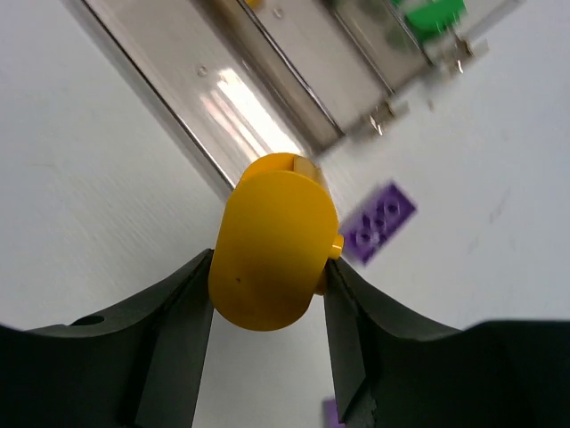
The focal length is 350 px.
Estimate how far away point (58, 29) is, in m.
0.26
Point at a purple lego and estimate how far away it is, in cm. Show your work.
Position in the image: (370, 226)
Edges: (346, 252), (403, 194)
Span in the image = sqrt((403 - 346)^2 + (252 - 194)^2) = 81 px
True span ≈ 6.4 cm
Distance = focal length * true span / span in the image = 350 * 6.4 / 81 = 27.7 cm
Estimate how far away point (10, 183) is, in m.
0.26
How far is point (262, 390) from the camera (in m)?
0.29
